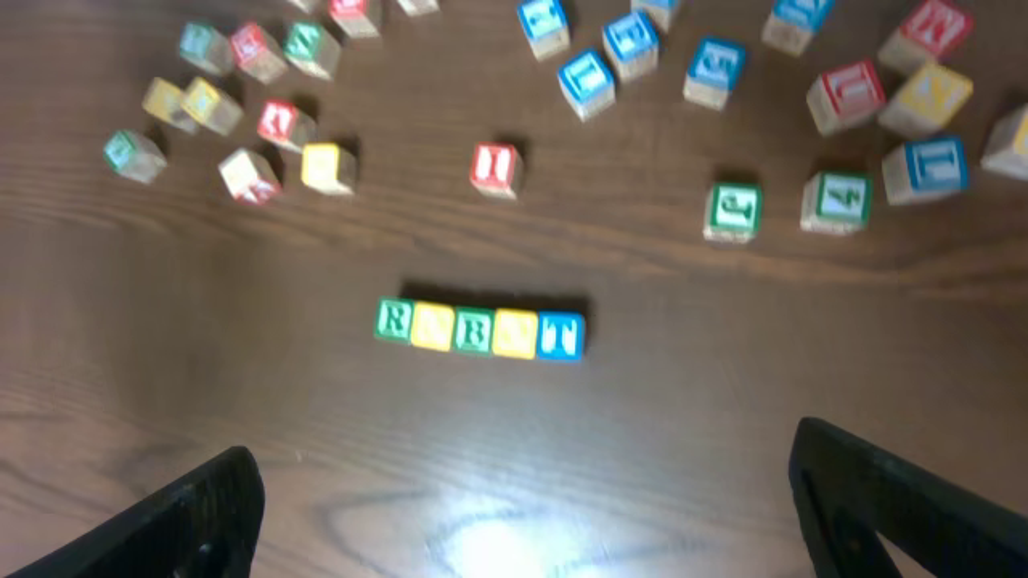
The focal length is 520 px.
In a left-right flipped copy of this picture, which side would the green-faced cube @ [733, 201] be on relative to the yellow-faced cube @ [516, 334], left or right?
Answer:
left
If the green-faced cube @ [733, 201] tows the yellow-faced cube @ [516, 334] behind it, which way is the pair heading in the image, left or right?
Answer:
right
